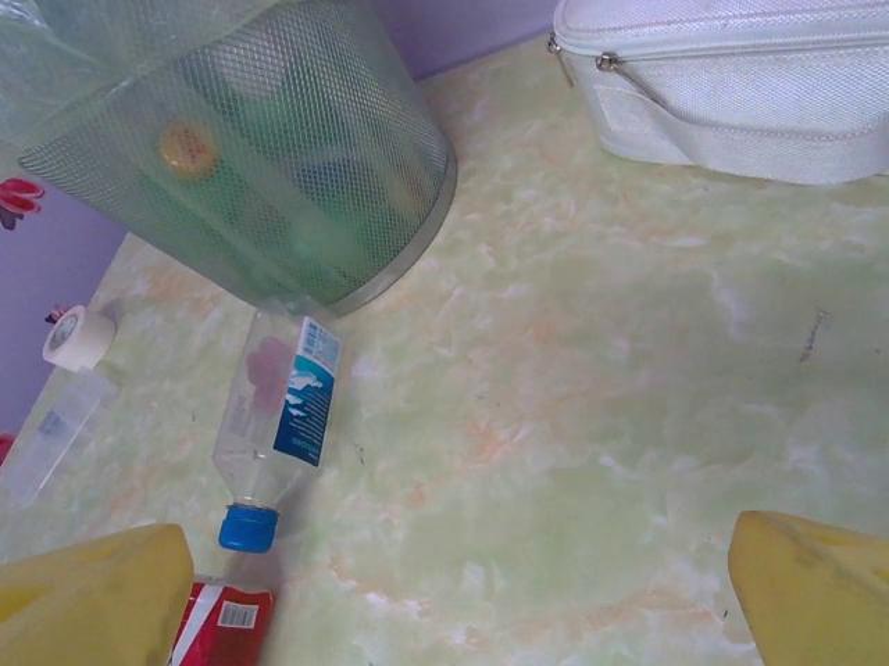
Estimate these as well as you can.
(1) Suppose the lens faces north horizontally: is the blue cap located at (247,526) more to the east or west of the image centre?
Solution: West.
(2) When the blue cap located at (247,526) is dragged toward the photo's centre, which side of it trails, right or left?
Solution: Left.
